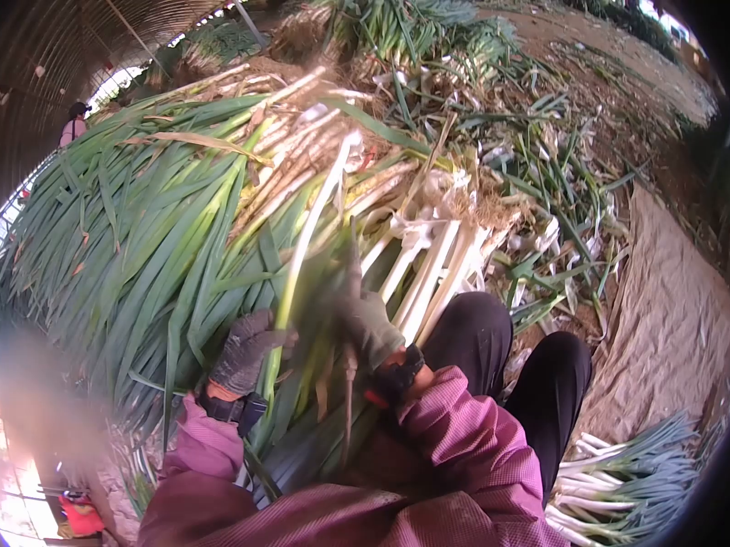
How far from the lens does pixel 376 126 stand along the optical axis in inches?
22.28

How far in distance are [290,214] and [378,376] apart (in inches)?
12.21

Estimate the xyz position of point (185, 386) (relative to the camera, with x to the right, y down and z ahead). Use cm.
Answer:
(-30.2, 19.9, 38.0)

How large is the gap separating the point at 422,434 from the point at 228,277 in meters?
0.392

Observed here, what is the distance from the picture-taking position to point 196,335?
387 mm

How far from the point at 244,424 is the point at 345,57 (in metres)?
1.564

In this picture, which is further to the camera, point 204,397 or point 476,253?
point 476,253

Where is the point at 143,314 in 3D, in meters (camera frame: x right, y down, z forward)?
(-0.381, 0.076, 0.370)

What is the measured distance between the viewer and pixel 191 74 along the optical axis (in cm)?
261.3

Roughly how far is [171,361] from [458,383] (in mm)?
428

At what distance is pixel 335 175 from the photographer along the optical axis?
0.386 meters

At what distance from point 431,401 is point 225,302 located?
35.1 cm

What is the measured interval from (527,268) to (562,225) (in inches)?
9.24

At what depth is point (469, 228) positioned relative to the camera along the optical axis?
0.477 metres

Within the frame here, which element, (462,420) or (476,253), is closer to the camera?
(462,420)

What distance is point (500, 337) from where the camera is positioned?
39.5 cm

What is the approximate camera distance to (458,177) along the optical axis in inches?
20.98

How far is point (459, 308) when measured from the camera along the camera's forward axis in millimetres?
429

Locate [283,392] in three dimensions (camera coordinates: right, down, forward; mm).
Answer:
(-138, 210, 442)

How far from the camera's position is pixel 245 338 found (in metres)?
0.334
